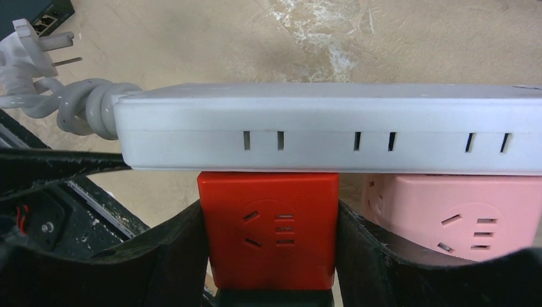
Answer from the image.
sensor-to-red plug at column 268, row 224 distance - 11.8 cm
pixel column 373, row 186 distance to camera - 13.9 cm
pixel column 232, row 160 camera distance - 10.8 cm
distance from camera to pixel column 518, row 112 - 9.6 cm
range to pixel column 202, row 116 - 10.3 cm
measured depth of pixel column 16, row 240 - 36.7 cm
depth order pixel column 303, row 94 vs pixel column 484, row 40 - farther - pixel column 484, row 40
